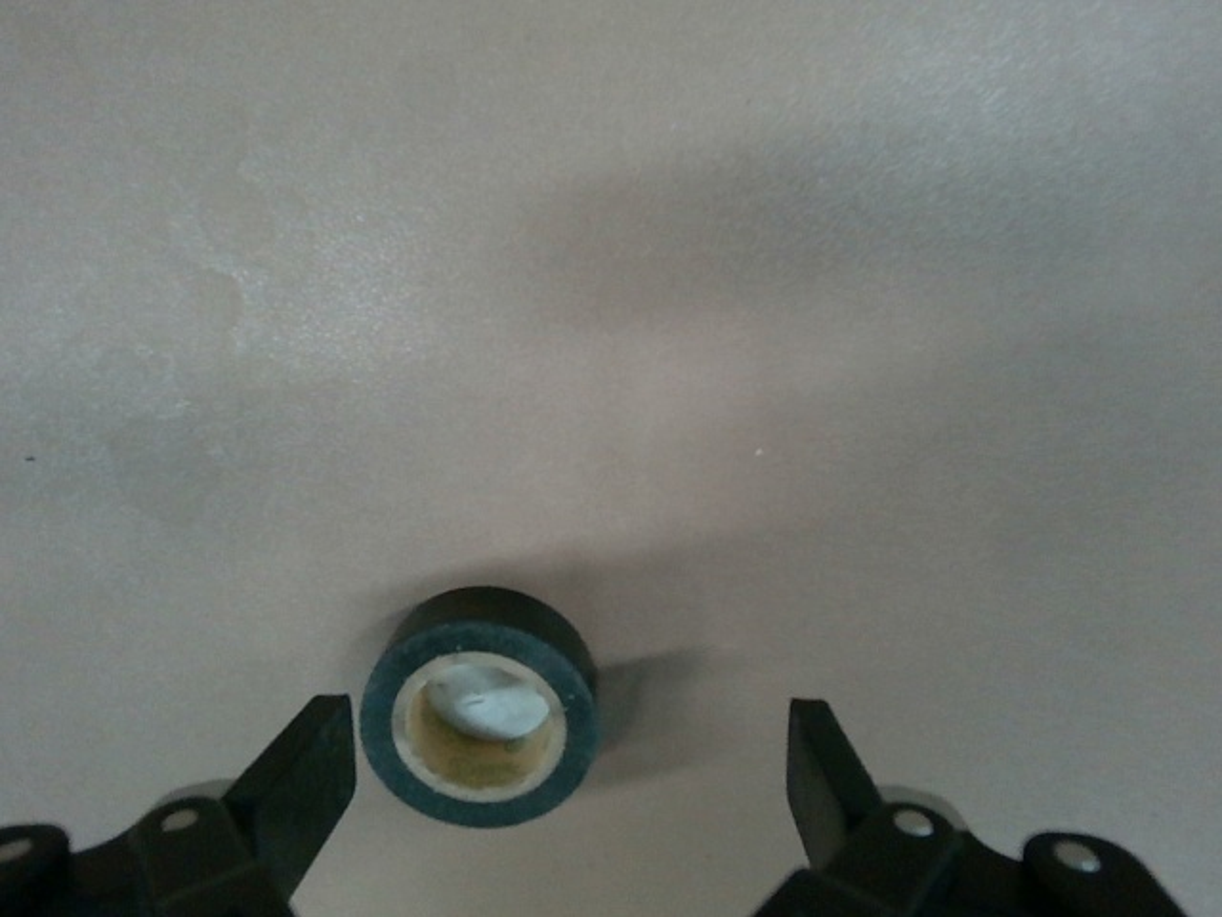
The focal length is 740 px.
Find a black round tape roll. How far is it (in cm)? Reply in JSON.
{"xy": [478, 707], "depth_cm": 18.2}
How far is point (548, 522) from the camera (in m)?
0.171
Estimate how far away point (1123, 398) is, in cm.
16.6
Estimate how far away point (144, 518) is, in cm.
16.8
